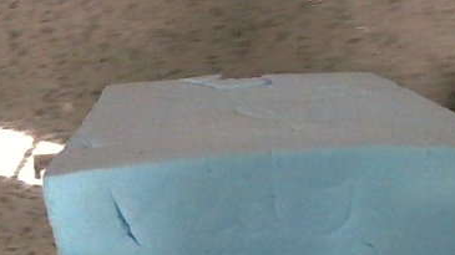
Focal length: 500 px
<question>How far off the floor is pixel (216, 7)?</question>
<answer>Approximately 0.0 cm</answer>
